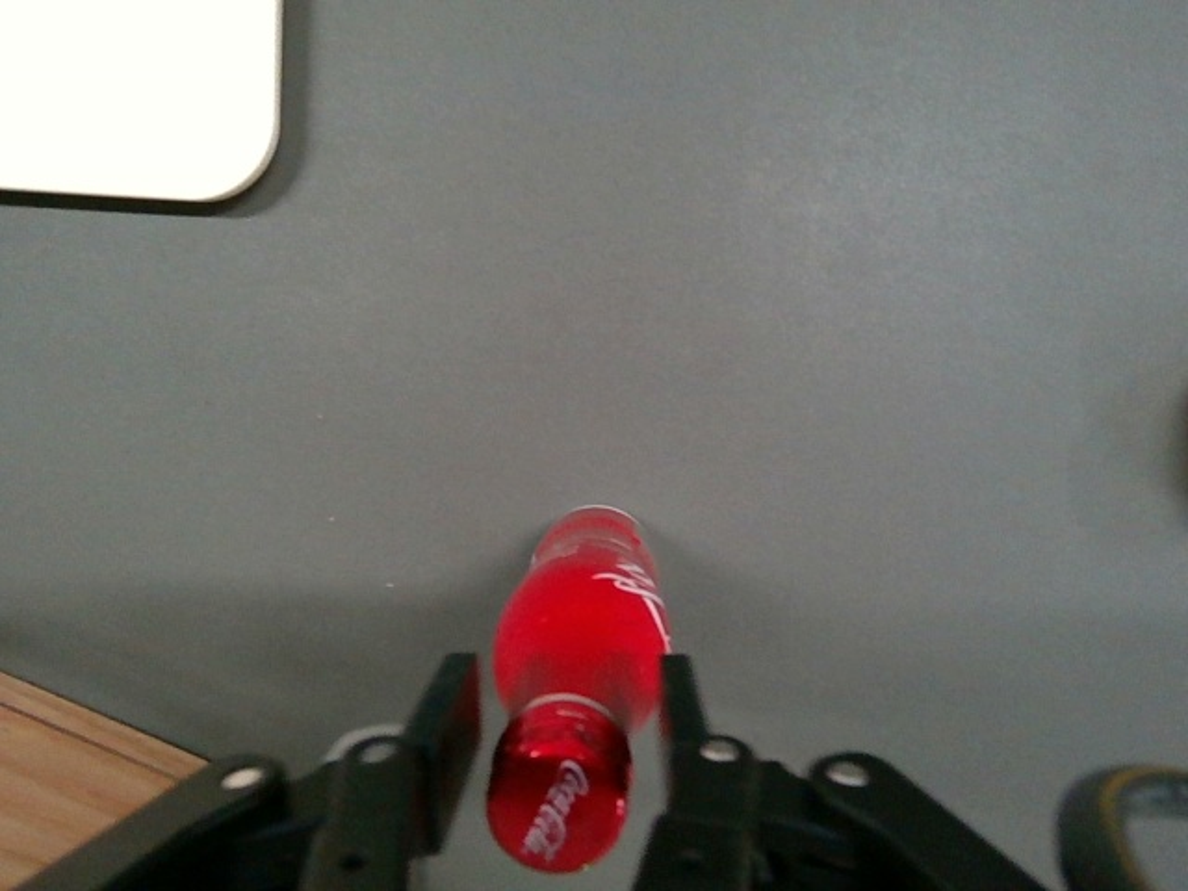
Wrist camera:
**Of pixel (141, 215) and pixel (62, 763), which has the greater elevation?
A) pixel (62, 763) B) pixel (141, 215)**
A

